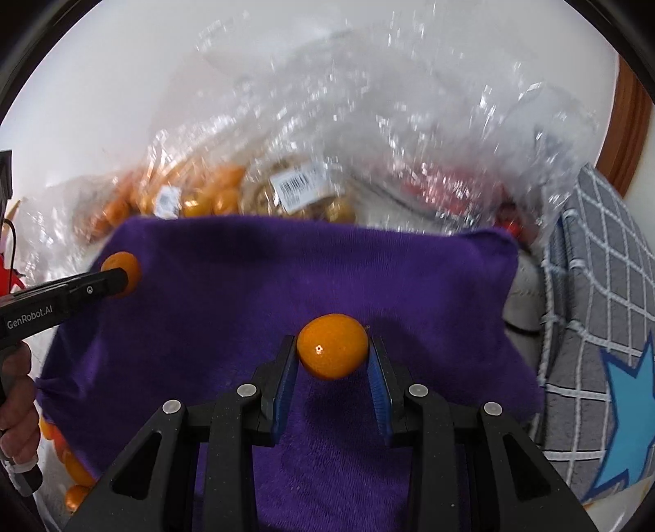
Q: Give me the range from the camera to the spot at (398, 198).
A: around 186 mm
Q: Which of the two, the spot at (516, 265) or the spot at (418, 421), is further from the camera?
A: the spot at (516, 265)
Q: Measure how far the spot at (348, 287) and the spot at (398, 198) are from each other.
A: around 82 mm
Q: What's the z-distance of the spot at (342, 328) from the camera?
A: around 107 mm
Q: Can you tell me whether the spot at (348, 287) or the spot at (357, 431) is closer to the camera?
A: the spot at (357, 431)
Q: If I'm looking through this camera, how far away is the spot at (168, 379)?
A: around 133 mm
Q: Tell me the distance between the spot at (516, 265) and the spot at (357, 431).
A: around 156 mm
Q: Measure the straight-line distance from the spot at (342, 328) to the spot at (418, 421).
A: around 52 mm
